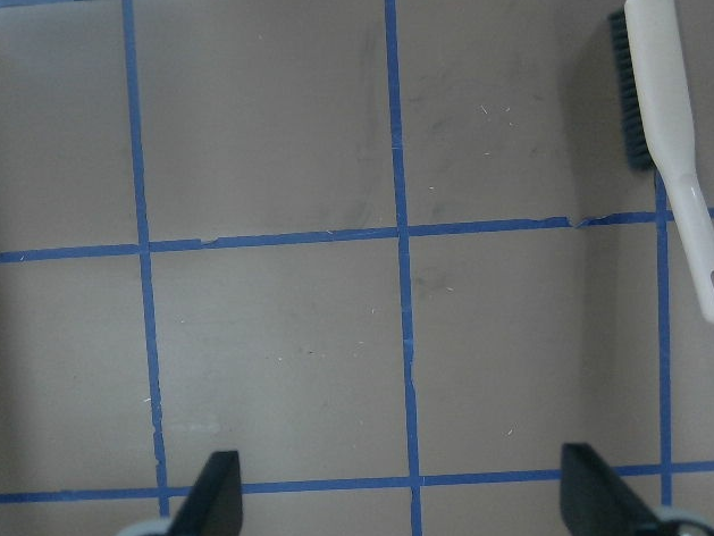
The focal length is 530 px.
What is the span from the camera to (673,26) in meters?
0.428

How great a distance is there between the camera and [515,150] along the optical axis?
48.0 cm

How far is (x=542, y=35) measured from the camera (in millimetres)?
472

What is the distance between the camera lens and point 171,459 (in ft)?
1.671

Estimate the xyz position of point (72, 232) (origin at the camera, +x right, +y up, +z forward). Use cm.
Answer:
(-27.0, 3.4, 49.8)

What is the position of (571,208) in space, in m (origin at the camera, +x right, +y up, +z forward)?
(0.196, 0.054, 0.482)

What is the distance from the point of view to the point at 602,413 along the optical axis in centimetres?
49.2

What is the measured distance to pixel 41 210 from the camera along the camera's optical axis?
49.8 cm

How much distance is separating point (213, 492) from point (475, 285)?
0.396 m

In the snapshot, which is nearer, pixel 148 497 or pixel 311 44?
pixel 311 44

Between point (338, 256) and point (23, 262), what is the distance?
0.991ft

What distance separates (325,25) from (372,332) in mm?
284

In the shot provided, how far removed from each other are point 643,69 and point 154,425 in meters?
0.537

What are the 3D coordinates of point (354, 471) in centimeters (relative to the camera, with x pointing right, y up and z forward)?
(-0.2, -19.5, 50.4)

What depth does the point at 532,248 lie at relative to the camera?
48.5cm

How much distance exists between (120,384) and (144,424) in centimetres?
4.5

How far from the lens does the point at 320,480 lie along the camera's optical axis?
50.6 cm

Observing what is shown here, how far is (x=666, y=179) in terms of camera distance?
428 mm

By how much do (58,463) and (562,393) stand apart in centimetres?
49.1
